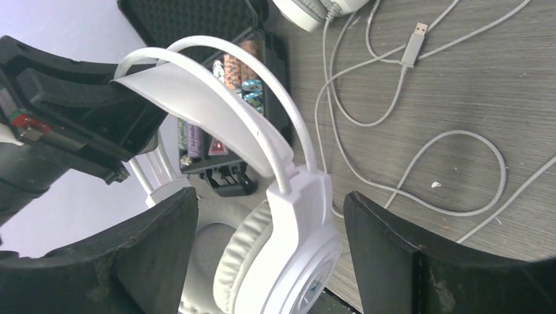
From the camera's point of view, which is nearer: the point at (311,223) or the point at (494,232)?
the point at (311,223)
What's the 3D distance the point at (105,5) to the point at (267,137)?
695 millimetres
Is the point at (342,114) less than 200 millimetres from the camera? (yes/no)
no
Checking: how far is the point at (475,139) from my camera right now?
314 millimetres
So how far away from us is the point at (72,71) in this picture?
206 millimetres
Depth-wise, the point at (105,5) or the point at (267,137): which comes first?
the point at (267,137)
